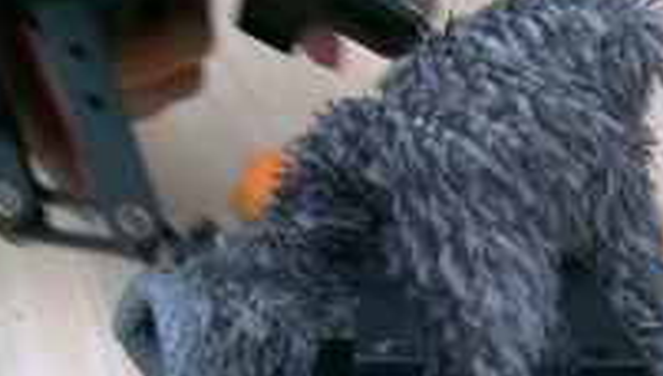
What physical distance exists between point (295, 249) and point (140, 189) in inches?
2.02

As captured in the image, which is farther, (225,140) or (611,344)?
(225,140)

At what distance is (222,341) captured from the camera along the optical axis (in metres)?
0.090

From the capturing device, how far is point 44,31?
14.1 cm

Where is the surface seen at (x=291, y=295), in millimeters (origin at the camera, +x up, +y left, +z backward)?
(-14, 5, -92)

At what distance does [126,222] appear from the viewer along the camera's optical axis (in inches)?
5.28

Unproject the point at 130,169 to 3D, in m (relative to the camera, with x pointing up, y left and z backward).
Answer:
(0.003, 0.037, -0.137)

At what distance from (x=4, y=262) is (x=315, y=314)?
0.667 feet

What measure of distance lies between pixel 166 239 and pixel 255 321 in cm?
5.2

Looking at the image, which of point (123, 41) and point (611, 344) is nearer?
point (611, 344)

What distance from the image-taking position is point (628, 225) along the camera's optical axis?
0.091 metres

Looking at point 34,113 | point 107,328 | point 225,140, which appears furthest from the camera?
point 225,140

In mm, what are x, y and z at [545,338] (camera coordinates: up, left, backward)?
(-16, -23, -75)

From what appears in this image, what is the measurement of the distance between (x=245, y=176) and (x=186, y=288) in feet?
0.622

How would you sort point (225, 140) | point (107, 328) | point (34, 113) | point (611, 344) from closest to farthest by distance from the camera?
point (611, 344)
point (34, 113)
point (107, 328)
point (225, 140)

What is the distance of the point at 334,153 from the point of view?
9.3 cm

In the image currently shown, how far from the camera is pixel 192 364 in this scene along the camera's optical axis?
89mm

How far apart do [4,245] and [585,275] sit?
23.3cm

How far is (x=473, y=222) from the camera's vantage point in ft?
0.259

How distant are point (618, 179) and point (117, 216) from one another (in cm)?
8.8

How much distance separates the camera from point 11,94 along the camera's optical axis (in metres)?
0.159

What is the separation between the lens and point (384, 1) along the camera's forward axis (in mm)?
156
